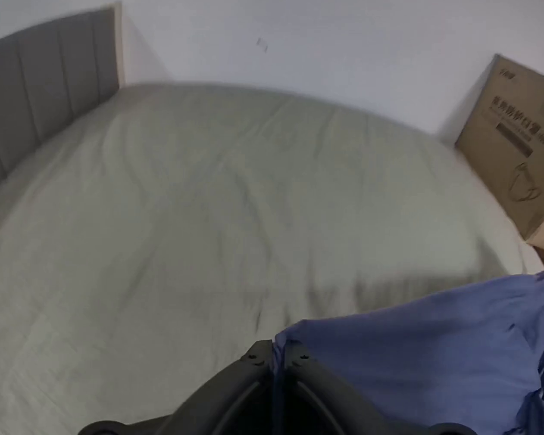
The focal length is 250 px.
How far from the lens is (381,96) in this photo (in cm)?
84.1

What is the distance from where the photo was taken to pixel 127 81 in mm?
854

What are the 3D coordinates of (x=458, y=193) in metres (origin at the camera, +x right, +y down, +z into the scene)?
(0.520, -0.079, 0.556)

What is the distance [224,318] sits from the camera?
25.6 cm

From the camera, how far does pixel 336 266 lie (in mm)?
324

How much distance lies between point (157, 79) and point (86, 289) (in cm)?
94.1

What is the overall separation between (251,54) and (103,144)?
0.618 meters

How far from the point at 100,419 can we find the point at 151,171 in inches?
15.68

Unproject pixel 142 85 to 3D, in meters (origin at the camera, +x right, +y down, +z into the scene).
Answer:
(-0.532, -0.555, 0.836)

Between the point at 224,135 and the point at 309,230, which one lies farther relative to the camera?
the point at 224,135

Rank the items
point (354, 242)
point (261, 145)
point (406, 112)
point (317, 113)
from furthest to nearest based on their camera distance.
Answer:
point (406, 112)
point (317, 113)
point (261, 145)
point (354, 242)

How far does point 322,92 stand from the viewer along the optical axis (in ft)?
2.847

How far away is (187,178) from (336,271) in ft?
0.966

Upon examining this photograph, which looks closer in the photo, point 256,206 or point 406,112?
point 256,206

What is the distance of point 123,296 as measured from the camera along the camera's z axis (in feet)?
0.830

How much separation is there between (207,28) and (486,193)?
1.145 metres

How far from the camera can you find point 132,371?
0.196m

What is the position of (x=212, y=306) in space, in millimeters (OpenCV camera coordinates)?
(-70, 101, 264)

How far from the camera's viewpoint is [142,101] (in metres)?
0.691

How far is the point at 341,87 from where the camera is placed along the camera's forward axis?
84.1 cm

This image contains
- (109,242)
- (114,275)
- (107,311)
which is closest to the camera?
(107,311)

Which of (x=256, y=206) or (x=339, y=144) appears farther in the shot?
(x=339, y=144)

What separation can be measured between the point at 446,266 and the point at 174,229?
0.452m
